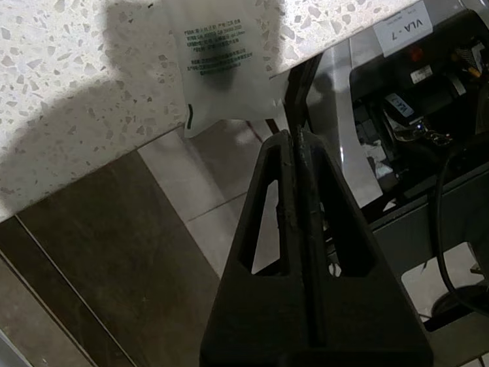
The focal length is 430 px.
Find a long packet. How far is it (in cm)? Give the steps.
Location: (212, 36)
Endpoints: (172, 29), (255, 9)
Size in the image = sqrt((255 - 172)^2 + (29 - 9)^2) = 85 px
True size ≈ 3.2 cm
Distance = focal length * true size / size in the image = 430 * 3.2 / 85 = 16.2 cm
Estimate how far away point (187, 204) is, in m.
1.16
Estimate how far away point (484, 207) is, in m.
0.28
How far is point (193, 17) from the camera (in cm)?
15.2
